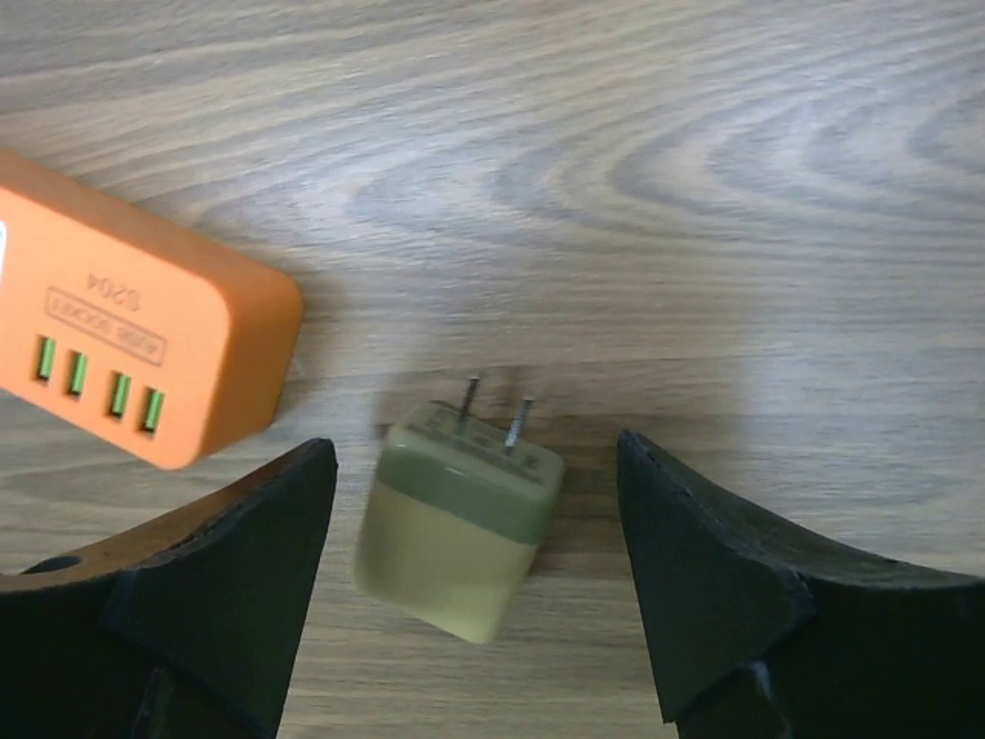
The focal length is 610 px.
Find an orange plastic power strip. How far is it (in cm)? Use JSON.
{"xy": [145, 331], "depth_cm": 13.8}
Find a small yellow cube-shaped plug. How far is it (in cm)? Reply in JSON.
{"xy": [464, 496], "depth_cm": 12.8}
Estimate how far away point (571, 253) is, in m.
0.14
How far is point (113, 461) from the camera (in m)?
0.19
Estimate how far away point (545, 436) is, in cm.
15.4
